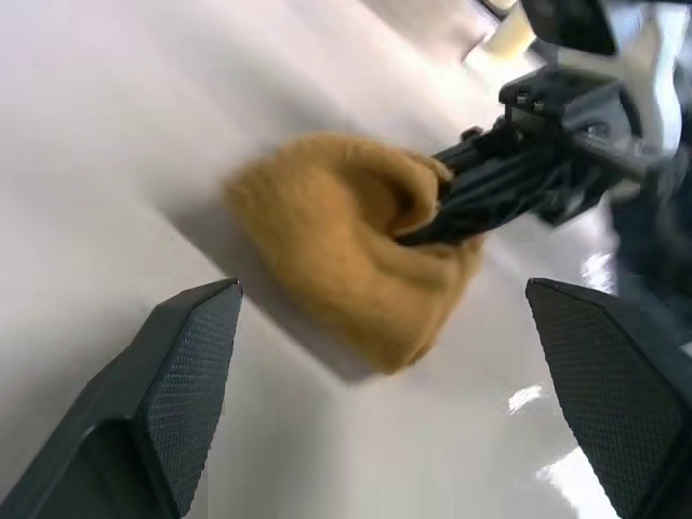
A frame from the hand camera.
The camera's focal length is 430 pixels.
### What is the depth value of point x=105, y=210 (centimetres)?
12.2 cm

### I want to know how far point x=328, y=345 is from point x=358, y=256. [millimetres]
29 mm

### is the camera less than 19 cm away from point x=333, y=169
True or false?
true

